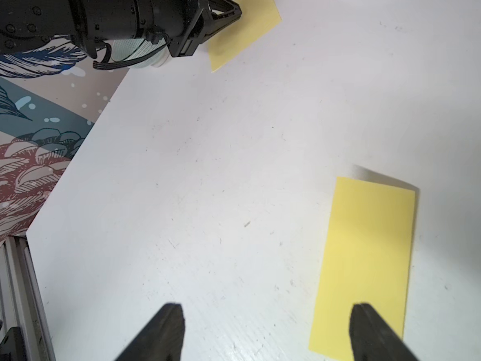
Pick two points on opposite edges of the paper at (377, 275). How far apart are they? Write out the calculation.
True span ≈ 5.9 cm
Edge pixels: (322, 266), (407, 281)
Span in pixels = sqrt((407 - 322)^2 + (281 - 266)^2) = 86 px
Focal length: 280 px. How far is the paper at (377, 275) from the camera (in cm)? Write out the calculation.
Distance = focal length * true span / span in pixels = 280 * 5.9 / 86 = 19.2 cm
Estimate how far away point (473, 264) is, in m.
0.180
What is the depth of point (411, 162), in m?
0.221
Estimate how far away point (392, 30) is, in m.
0.272
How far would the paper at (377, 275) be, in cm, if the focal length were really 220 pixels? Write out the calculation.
Distance = focal length * true span / span in pixels = 220 * 5.9 / 86 = 15.1 cm
